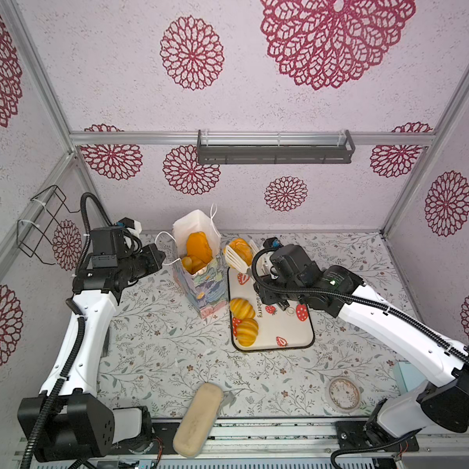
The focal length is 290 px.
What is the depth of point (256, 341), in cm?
93.3
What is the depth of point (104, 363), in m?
0.889
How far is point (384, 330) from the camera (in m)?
0.466
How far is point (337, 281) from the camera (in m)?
0.510
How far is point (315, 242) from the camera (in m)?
1.208
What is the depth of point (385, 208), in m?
1.203
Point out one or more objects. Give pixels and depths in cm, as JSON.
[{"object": "beige long baguette loaf", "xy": [205, 402], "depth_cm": 79.2}, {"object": "round tape roll", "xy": [343, 394], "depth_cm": 83.2}]
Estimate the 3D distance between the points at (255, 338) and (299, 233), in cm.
53.3
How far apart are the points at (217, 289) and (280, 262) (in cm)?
39.0
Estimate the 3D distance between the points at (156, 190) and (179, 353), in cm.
61.5
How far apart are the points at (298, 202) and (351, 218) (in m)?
0.253
